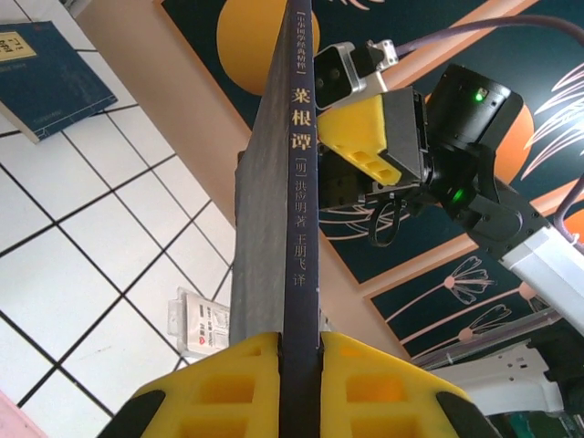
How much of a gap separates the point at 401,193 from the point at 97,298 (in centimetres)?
31.3

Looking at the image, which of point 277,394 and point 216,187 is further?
point 216,187

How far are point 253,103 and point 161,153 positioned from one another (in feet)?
0.632

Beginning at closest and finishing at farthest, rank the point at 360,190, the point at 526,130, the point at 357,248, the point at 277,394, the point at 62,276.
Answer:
the point at 277,394 → the point at 360,190 → the point at 62,276 → the point at 526,130 → the point at 357,248

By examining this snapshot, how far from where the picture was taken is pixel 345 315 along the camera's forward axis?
32.48 inches

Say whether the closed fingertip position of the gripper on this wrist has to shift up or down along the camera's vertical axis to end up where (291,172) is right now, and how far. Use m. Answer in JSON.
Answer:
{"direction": "up", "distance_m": 0.047}

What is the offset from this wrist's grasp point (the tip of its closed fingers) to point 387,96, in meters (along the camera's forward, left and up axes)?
(0.116, -0.055, 0.107)

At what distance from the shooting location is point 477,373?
0.451 meters

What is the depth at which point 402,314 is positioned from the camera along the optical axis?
809 mm

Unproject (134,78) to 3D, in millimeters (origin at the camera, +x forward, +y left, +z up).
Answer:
(665, 289, 264)

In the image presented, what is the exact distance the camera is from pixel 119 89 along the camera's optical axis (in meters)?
0.576

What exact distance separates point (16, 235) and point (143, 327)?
152 millimetres

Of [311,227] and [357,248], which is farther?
[357,248]

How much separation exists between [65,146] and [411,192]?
1.296ft

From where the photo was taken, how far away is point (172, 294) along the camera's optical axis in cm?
45.7

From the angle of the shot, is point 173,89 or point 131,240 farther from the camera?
point 173,89

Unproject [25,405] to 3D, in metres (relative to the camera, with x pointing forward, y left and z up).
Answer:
(0.270, 0.200, -0.139)

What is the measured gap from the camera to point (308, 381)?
75 millimetres

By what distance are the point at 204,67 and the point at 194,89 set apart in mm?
43

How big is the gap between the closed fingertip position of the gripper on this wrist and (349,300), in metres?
0.741

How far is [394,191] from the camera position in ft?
0.937

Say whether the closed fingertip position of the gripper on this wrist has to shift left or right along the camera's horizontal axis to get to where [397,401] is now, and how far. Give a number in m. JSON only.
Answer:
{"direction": "right", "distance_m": 0.019}

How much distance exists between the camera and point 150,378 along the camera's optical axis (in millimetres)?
370

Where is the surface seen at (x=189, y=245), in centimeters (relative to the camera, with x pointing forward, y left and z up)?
(53.5, 15.0, -3.7)

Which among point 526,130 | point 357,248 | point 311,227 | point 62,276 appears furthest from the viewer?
point 357,248

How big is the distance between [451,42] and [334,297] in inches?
21.17

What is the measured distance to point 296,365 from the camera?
0.077 m
